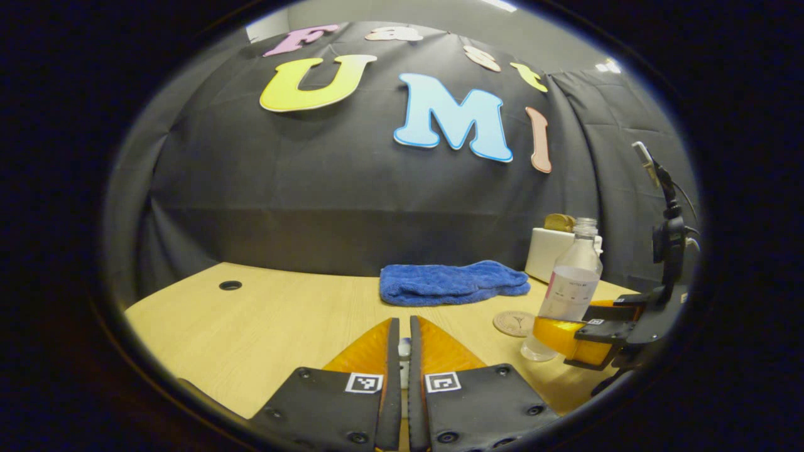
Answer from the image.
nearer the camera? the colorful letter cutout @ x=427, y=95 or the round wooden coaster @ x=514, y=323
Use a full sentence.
Of the colorful letter cutout @ x=427, y=95 and the round wooden coaster @ x=514, y=323, the shallower in depth is the round wooden coaster.
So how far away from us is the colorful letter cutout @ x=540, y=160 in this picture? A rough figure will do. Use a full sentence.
From where the picture was taken, the colorful letter cutout @ x=540, y=160 is about 22 in away.
